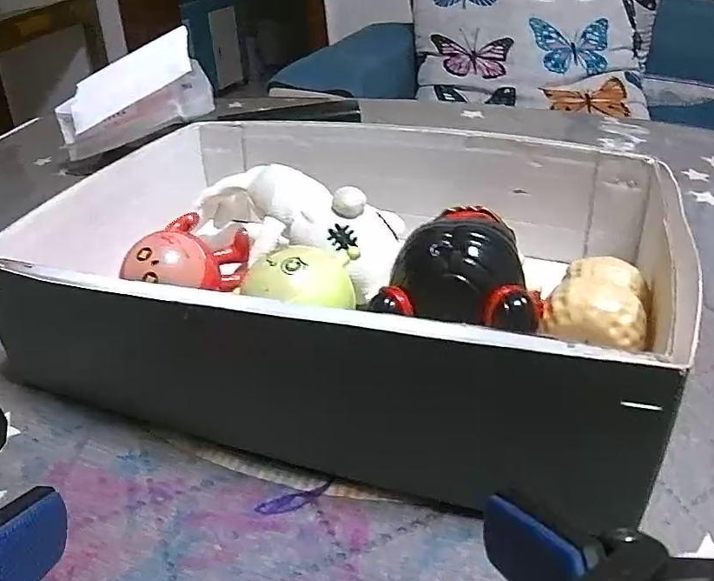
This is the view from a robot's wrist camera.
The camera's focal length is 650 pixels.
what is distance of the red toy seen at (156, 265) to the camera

28.0 cm or so.

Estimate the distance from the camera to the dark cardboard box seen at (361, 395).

Roughly 20.0 cm.

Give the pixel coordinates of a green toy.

(300, 277)

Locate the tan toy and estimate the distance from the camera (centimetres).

(601, 301), 24.1 cm

